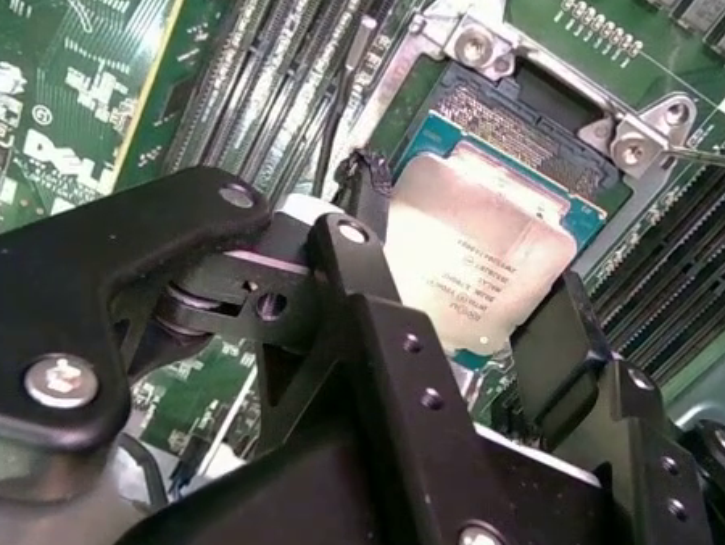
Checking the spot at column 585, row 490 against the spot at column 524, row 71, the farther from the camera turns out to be the spot at column 524, row 71.
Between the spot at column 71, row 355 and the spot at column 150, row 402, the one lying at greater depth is the spot at column 150, row 402.
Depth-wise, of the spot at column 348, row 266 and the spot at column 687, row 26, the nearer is the spot at column 348, row 266.
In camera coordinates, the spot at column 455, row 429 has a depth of 3.0in.
